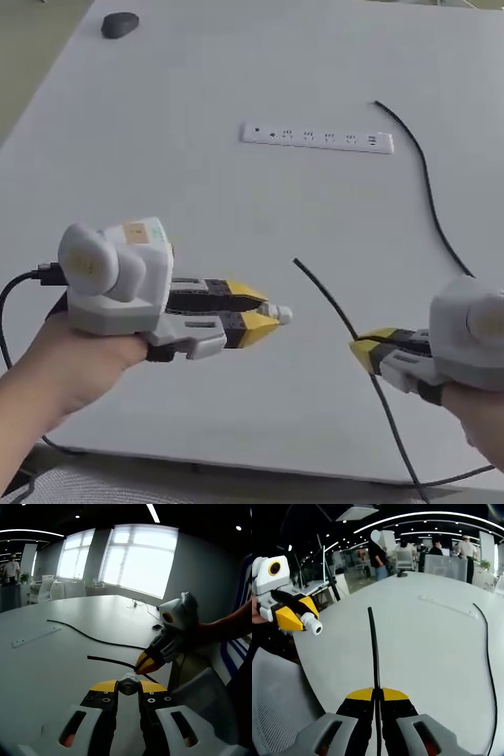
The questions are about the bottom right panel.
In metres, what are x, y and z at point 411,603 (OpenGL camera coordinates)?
(0.156, 0.125, -0.496)

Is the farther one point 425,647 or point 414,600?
point 414,600

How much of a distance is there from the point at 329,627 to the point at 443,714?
500 mm

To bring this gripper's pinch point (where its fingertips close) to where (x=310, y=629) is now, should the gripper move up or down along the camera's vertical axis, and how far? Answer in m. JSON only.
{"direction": "up", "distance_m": 0.068}

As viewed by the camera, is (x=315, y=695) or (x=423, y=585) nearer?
(x=315, y=695)

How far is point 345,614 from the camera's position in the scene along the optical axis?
0.522 metres

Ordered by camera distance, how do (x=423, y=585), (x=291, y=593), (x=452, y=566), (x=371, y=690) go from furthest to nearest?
(x=452, y=566)
(x=423, y=585)
(x=291, y=593)
(x=371, y=690)

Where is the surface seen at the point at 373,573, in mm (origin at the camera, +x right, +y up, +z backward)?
(-184, 2304, -4123)

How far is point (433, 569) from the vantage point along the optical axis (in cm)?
88.8

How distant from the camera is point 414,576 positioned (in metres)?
0.872

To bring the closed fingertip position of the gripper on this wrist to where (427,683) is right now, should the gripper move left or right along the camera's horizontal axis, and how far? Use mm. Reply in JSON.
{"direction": "right", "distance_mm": 115}

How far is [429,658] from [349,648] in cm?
23.7

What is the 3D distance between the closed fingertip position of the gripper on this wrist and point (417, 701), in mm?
132

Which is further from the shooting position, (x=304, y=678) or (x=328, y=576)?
(x=328, y=576)

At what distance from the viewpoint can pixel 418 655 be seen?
276mm

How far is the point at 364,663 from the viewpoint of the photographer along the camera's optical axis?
0.942ft

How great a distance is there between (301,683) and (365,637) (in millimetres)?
272

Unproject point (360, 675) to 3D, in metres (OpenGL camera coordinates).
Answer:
(-0.044, -0.114, -0.261)

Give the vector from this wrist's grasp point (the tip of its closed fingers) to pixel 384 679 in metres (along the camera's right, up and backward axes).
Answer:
(0.017, -0.048, -0.121)

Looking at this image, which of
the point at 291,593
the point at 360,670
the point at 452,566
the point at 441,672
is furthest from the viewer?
the point at 452,566

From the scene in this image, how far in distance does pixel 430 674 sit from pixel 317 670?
31.7cm

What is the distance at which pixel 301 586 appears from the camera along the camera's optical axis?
1.165m

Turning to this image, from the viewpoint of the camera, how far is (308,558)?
3.608 meters

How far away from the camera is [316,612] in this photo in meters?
0.139

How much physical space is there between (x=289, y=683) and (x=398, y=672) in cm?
32.6

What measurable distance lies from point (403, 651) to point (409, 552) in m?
2.756

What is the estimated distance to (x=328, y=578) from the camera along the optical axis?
2.288ft
